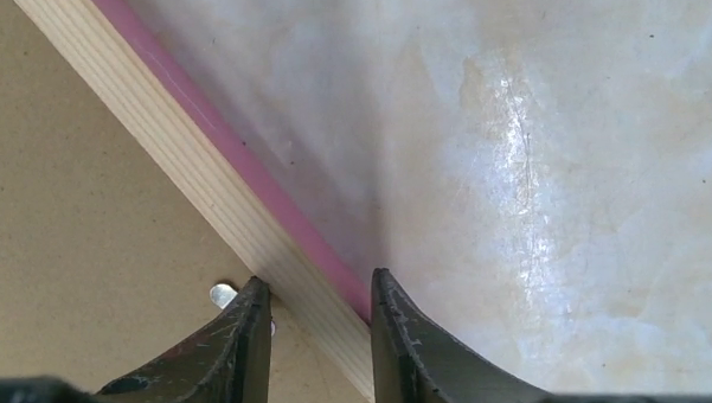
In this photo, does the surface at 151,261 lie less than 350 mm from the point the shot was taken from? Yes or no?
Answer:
Yes
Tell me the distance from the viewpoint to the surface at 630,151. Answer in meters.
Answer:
Around 0.145 m
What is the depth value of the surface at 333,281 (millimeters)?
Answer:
Around 144 mm
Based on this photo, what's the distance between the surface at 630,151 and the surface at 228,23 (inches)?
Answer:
Around 4.6 in
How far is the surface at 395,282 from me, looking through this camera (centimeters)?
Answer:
Around 13.4 cm
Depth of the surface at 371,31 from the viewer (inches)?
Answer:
Around 5.5 in
